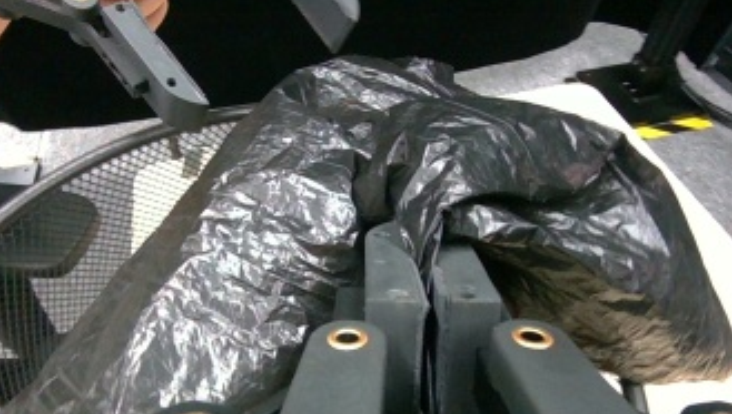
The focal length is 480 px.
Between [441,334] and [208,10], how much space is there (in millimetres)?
1290

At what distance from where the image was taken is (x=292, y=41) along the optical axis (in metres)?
1.322

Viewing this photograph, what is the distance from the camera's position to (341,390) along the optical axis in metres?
0.060

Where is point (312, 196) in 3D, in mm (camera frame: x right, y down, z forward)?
(-12, -2, 112)

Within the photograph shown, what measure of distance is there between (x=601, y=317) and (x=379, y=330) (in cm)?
6.3

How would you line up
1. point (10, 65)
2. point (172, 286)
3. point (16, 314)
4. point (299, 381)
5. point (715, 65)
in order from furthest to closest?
point (715, 65) → point (10, 65) → point (16, 314) → point (172, 286) → point (299, 381)

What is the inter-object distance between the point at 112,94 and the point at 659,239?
63.80 inches

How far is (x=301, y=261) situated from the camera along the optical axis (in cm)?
10.2

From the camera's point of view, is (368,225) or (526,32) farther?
(526,32)

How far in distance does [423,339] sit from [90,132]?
175.4 cm

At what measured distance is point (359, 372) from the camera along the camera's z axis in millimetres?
64

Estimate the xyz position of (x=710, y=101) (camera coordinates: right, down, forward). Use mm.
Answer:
(1130, -346, 1584)

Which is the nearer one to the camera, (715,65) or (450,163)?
(450,163)

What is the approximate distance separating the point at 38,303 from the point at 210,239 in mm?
598

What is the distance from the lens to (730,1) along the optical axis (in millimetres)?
1376

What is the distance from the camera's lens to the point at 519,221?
0.316 feet

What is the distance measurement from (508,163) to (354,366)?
0.054 metres

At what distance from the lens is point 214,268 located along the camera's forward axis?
9.8 cm

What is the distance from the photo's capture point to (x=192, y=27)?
1.222 metres

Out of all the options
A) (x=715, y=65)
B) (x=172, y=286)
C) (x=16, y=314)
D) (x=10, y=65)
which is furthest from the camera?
(x=715, y=65)

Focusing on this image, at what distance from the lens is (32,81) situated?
53.47 inches

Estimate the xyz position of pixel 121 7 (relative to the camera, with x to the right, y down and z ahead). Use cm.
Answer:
(-8.1, -6.6, 16.2)

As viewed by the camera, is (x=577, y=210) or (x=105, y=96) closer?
(x=577, y=210)
